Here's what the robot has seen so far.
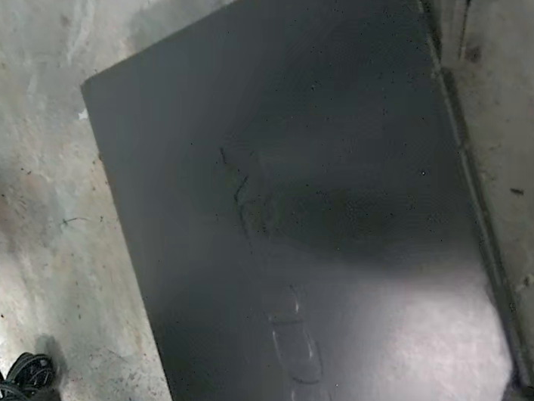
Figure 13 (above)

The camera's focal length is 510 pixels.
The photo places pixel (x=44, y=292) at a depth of 24.0 centimeters.
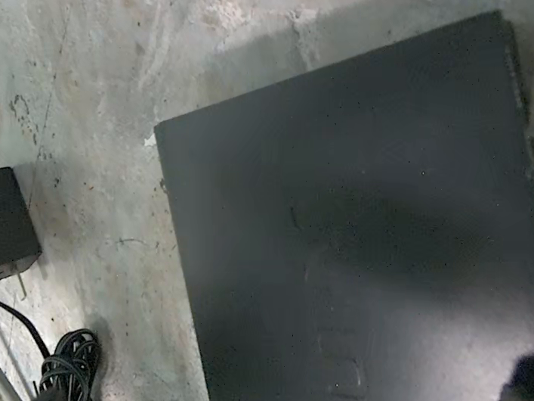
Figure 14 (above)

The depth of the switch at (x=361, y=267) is 11.9 centimeters.
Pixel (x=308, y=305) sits 13.2 centimeters from the camera.
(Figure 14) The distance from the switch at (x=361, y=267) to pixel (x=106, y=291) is 15.4 centimeters.
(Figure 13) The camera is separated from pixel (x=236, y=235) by 13.4 centimeters.
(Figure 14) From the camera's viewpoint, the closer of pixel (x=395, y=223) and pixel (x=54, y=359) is pixel (x=395, y=223).
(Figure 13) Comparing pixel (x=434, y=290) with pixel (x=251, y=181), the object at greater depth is pixel (x=251, y=181).
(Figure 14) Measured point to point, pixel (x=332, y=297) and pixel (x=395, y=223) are 2.6 centimeters apart.
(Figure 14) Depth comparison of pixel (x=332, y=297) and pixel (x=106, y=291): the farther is pixel (x=106, y=291).
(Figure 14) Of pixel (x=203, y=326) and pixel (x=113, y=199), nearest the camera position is pixel (x=203, y=326).
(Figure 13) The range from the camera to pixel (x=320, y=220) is 11.7 centimeters.
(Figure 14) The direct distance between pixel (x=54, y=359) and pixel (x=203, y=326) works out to 12.7 centimeters.
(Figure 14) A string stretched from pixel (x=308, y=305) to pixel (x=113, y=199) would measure 11.9 centimeters.
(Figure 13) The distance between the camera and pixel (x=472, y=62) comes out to 11.0 centimeters.
